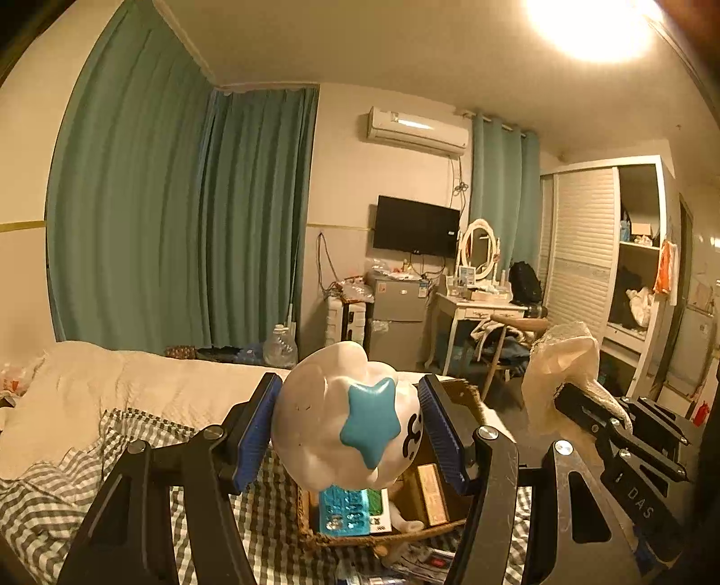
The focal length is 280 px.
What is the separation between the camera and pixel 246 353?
1808mm

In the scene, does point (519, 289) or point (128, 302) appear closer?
point (128, 302)

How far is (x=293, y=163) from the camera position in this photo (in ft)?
6.38

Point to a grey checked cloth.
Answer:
[67,495]

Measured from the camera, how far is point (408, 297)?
1.88 metres

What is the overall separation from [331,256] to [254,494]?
192.1cm

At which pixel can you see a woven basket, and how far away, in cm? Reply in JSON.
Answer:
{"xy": [314, 535], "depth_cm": 22.5}

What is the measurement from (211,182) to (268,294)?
41.33 inches

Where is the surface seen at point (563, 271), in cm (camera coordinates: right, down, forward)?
(181.3, -30.2, 182.6)

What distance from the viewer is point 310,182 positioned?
2.00m

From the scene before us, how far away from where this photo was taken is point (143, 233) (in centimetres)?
118.1

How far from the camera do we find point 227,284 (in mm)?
2127

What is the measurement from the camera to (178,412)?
45.1 centimetres

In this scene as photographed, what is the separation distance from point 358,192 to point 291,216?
0.56 meters

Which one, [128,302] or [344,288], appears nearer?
[128,302]

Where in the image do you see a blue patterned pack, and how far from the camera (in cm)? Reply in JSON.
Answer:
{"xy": [344, 511], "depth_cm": 28.6}

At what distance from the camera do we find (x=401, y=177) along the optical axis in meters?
2.02

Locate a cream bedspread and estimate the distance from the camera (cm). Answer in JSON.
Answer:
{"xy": [134, 386], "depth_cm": 49.0}

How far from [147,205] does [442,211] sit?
6.807 feet

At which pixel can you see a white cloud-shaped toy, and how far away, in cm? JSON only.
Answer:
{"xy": [324, 418], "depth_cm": 8.8}

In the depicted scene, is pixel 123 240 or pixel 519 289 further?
pixel 519 289

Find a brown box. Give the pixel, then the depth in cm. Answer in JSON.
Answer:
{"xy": [431, 492], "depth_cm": 31.8}

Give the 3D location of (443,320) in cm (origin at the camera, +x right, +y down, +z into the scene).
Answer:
(72.2, 10.7, 205.8)
